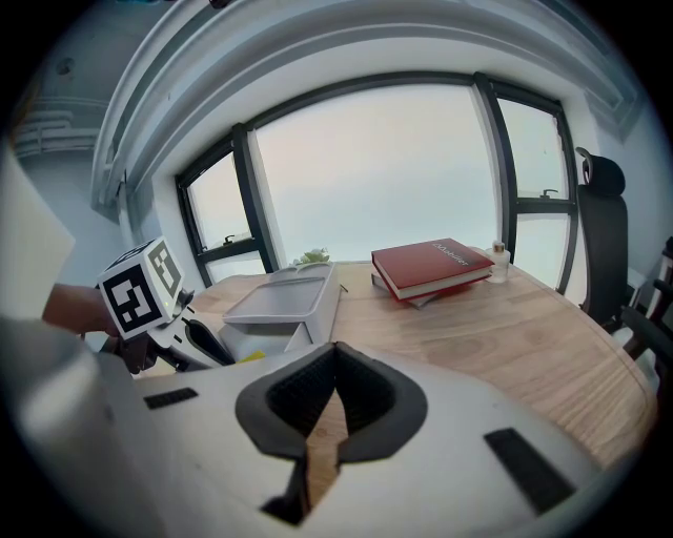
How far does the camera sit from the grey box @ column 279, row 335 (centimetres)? 28.1 centimeters or so.
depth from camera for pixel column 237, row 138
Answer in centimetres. Estimated at 78.8 centimeters.
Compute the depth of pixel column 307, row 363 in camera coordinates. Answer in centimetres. Depth: 8.1 centimeters.
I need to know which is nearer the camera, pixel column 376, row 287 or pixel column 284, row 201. Pixel column 376, row 287 is nearer.
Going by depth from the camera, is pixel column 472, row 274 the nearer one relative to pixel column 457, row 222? Yes
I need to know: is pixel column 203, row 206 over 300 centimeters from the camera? No
